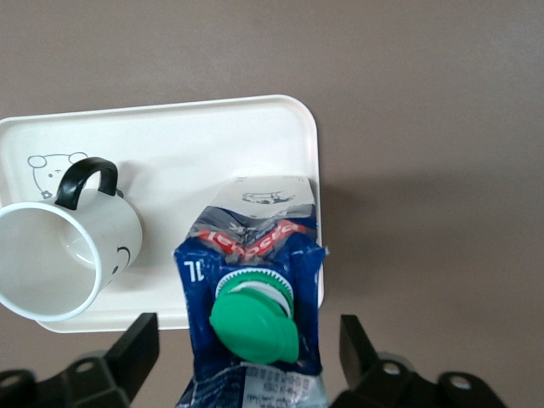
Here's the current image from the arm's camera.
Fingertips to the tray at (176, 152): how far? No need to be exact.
19 cm
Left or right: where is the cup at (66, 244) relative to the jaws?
left
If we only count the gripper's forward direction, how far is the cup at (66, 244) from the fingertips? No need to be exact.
16 cm
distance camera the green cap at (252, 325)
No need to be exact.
12 cm
